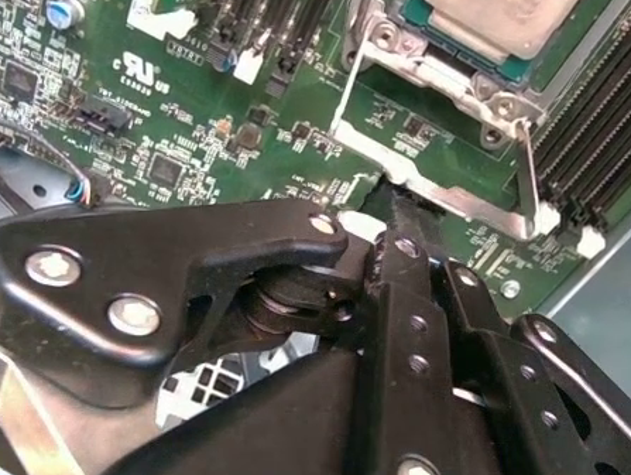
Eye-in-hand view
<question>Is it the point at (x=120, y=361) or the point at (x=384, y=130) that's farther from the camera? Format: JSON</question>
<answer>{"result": "point at (x=384, y=130)"}</answer>
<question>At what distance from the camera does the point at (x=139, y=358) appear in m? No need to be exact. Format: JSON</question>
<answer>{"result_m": 0.07}</answer>
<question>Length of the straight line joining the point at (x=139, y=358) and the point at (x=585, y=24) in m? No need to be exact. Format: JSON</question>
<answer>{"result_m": 0.17}</answer>
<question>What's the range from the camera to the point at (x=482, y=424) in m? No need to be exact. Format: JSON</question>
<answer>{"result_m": 0.08}</answer>
